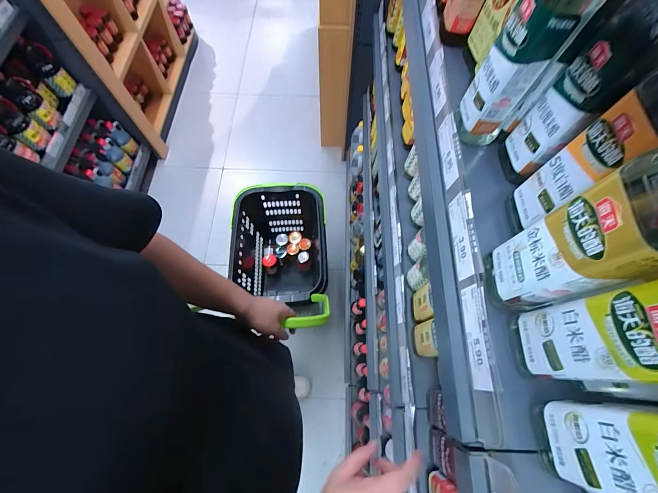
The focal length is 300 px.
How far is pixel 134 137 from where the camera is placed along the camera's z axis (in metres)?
1.790

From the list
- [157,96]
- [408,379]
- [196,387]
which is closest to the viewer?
[196,387]

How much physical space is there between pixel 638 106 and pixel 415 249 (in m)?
0.443

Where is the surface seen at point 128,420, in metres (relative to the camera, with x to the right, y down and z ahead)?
(-0.248, 0.216, 0.371)

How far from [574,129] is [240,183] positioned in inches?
75.23

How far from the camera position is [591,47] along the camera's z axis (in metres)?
0.277

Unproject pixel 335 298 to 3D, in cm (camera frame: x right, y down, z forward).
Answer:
(3.1, 27.3, 155.2)

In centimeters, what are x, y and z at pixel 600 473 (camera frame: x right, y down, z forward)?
(19.6, 16.4, 21.6)

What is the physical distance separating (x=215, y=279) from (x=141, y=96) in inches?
85.93

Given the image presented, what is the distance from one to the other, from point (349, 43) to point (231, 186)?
1.116 metres

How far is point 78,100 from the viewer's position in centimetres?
142.8

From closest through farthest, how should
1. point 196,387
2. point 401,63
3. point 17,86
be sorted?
point 196,387
point 401,63
point 17,86

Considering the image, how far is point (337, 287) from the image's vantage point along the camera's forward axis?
156.4 cm

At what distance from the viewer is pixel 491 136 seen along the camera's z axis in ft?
1.356

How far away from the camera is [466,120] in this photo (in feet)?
1.307

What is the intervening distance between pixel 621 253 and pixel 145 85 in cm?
265.3

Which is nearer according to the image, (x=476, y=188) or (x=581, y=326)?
(x=581, y=326)

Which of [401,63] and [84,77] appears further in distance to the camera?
[84,77]

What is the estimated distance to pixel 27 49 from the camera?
1271mm

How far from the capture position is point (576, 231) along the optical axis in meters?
0.221

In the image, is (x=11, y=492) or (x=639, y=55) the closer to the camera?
(x=639, y=55)

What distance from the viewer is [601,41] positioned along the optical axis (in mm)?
267

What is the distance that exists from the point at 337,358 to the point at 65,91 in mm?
1804
